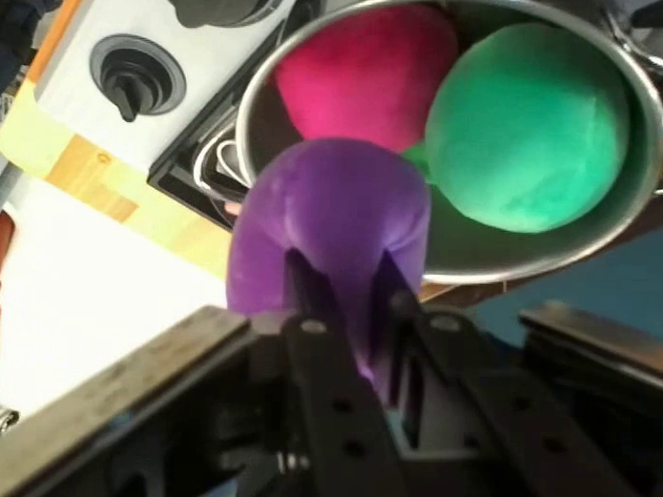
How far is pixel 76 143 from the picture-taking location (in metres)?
0.388

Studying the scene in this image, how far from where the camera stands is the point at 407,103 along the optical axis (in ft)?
0.760

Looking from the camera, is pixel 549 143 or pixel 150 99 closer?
pixel 549 143

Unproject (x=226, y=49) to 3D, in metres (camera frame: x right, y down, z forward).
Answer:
(-0.046, -0.088, 0.303)

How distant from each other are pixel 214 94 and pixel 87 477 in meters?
0.261

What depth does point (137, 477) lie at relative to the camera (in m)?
0.098

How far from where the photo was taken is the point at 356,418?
0.095m

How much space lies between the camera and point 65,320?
1.053 m

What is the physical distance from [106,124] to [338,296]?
248mm

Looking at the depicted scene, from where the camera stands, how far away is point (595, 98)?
7.98 inches

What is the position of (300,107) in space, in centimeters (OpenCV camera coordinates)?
(-1.1, -4.9, 24.0)

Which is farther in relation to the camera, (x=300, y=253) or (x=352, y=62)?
(x=352, y=62)

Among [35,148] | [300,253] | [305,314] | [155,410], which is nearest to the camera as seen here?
[155,410]

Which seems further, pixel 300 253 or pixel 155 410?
pixel 300 253

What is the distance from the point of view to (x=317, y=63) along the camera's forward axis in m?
0.228

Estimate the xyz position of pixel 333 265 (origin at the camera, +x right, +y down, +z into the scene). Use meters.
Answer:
(0.000, 0.004, 0.154)

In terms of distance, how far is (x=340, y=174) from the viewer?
16.2cm

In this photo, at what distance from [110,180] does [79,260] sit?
1.851 ft

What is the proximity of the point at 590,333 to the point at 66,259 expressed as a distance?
0.910 meters

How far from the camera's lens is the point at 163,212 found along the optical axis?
1.409 feet

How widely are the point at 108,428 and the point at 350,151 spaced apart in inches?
3.75

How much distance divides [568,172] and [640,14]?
0.278 ft

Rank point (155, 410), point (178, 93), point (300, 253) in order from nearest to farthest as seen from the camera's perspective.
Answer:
point (155, 410), point (300, 253), point (178, 93)
